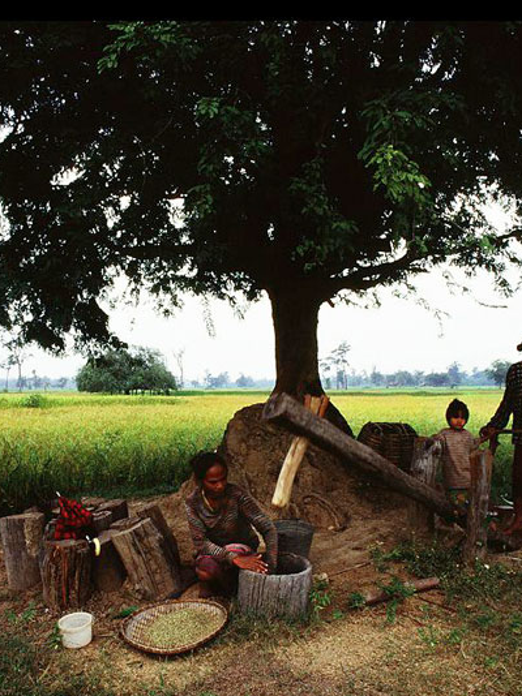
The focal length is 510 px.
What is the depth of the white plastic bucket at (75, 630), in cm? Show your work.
Opposite edges: (75, 611), (75, 649)
Real span ~ 30.5 cm
Apparent span = 649 - 611 = 38 px
Distance from the camera = focal length * real span / apparent span = 510 * 30.5 / 38 = 409.3 cm
